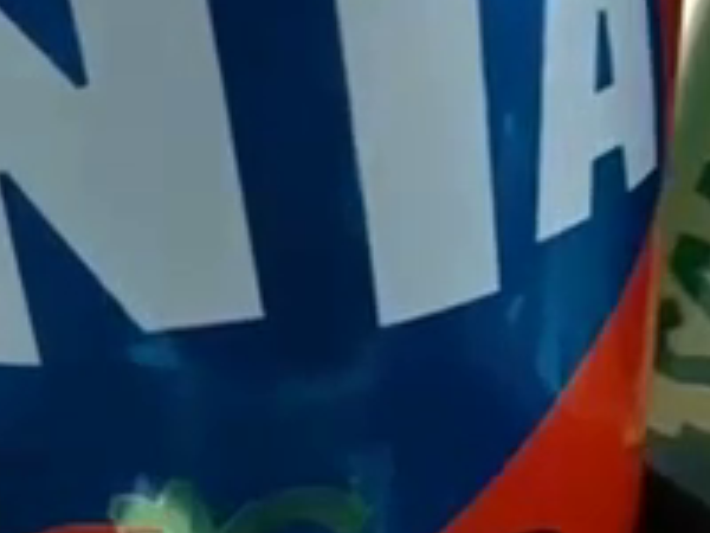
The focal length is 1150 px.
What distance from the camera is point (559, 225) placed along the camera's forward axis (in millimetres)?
76

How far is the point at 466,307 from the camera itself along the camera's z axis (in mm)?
73

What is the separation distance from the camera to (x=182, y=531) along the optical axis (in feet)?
0.240

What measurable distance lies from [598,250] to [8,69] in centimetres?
3.9

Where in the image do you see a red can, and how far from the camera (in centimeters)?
(236, 335), 7.0 centimeters

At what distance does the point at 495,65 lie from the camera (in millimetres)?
69

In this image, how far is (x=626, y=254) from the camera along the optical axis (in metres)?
0.081

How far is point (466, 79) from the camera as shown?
69 millimetres

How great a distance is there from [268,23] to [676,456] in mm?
57

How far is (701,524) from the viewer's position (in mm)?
91

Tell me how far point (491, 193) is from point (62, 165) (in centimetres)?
2.6

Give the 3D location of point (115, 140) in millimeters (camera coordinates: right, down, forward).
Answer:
(-14, -7, 65)

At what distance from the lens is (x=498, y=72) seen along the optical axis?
0.229 feet

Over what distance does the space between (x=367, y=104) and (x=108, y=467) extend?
0.091 feet

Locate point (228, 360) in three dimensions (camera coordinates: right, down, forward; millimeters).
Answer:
(-8, 6, 70)
